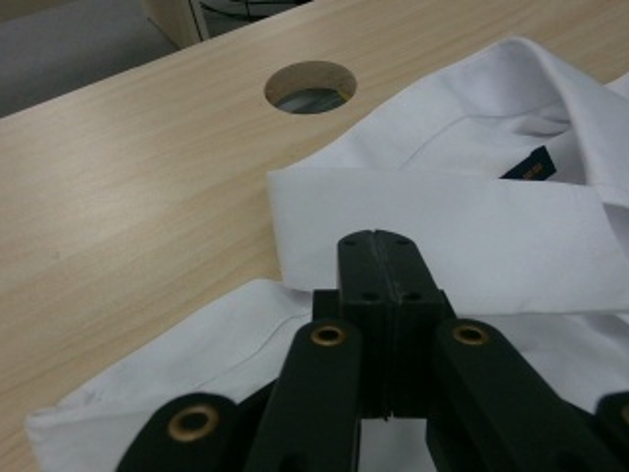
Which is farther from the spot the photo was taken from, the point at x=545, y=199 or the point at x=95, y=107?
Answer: the point at x=95, y=107
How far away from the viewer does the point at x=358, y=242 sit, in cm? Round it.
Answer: 10 cm
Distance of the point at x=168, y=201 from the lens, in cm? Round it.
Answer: 19 cm
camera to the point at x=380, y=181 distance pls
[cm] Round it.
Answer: 13 cm
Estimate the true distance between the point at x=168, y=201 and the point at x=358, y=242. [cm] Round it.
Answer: 12 cm
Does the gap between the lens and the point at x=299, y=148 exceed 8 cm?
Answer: yes
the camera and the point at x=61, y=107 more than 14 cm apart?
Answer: yes
